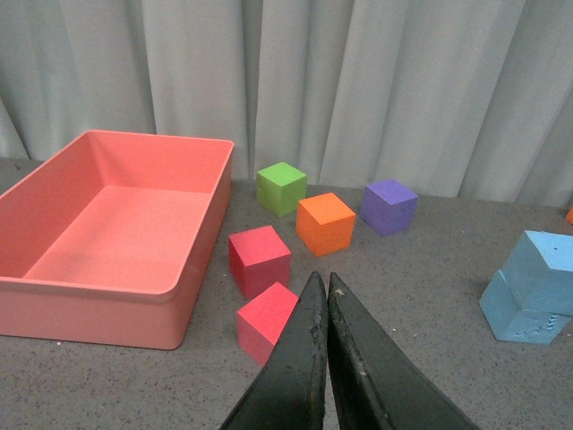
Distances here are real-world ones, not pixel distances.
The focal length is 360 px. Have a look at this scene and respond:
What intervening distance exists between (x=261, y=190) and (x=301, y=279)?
0.188m

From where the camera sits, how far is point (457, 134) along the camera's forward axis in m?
0.603

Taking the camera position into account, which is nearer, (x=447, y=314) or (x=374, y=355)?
(x=374, y=355)

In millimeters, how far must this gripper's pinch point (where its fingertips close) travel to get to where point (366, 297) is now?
373

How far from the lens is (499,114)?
23.58 inches

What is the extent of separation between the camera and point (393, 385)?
2.42 inches

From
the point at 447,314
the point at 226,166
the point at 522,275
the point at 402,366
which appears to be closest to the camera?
the point at 402,366

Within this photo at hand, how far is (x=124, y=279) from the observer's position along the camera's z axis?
1.483ft

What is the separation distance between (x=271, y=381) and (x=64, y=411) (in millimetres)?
354

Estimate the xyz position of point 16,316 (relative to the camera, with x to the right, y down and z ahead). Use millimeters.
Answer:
(-264, 94, 347)

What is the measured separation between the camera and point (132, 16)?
0.554 meters

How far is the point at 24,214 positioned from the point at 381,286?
46.5cm

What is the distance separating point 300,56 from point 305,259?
309 millimetres

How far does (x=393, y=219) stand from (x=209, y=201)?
28.3 cm

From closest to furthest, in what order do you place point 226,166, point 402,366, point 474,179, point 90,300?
point 402,366
point 90,300
point 226,166
point 474,179

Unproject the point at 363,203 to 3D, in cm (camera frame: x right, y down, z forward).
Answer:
(12.6, -2.7, 58.7)

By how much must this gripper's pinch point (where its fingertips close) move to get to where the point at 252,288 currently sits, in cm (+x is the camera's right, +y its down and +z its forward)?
(-5.0, 6.3, 32.7)

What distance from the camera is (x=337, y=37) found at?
548 mm

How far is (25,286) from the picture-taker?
31.3 centimetres

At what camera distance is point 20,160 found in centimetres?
69.1

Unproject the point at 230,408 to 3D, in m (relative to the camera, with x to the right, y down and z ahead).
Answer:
(-0.051, 0.175, 0.329)

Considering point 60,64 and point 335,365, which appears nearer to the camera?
point 335,365

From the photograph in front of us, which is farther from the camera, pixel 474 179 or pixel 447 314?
pixel 474 179

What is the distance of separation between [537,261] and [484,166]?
0.341m

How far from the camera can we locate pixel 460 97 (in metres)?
0.562

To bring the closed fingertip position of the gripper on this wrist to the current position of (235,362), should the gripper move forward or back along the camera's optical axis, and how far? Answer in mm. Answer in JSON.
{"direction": "forward", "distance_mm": 267}

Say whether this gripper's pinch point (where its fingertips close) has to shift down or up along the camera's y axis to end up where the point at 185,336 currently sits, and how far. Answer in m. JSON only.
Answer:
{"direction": "down", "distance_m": 0.109}
